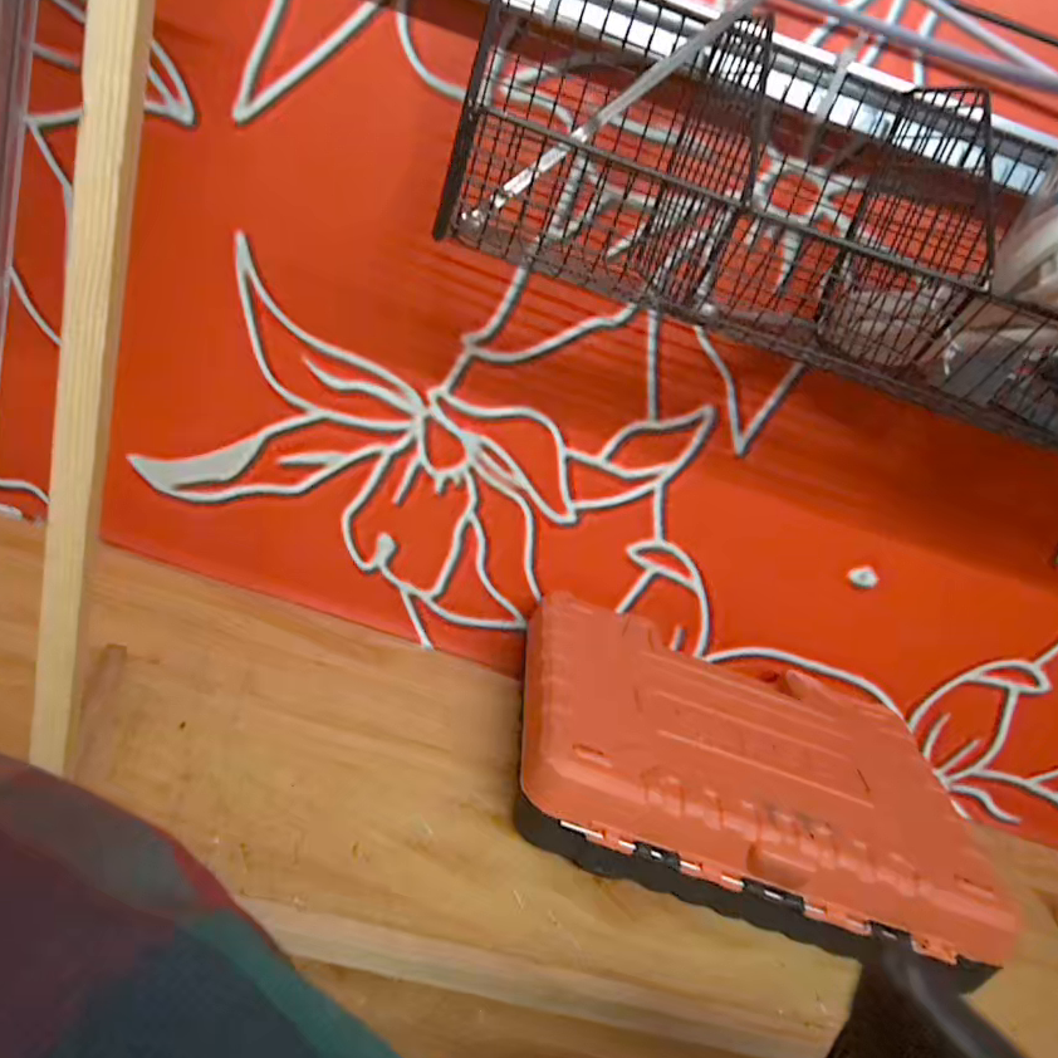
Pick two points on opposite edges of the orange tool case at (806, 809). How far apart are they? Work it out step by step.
Physical size ≈ 26.6 cm
Edges: (524, 714), (993, 873)
Size in pixels = √((993 - 524)² + (873 - 714)²) = 495 px
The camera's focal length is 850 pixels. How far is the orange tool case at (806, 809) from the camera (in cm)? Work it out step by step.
Depth = focal length × physical size / size in pixels = 850 × 26.6 / 495 = 45.7 cm
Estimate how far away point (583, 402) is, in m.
0.559
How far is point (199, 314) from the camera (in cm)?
55.3
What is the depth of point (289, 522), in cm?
59.9
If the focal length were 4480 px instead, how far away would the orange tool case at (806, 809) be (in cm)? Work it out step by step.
Depth = focal length × physical size / size in pixels = 4480 × 26.6 / 495 = 240.7 cm
